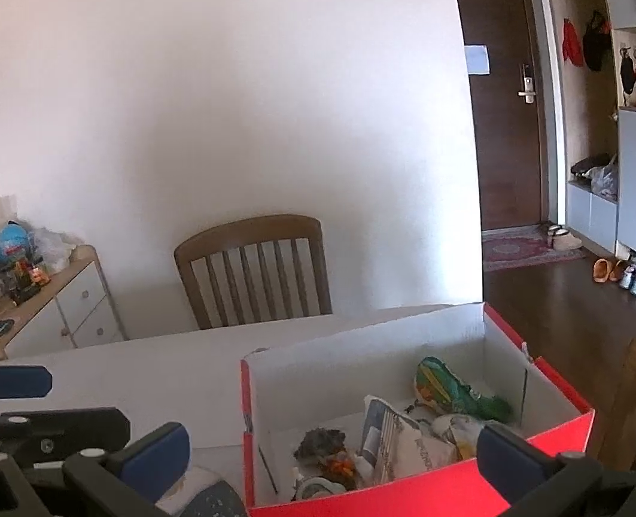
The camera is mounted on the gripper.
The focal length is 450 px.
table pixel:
column 201, row 392
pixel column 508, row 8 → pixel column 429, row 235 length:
86.5 inches
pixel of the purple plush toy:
no purple plush toy in view
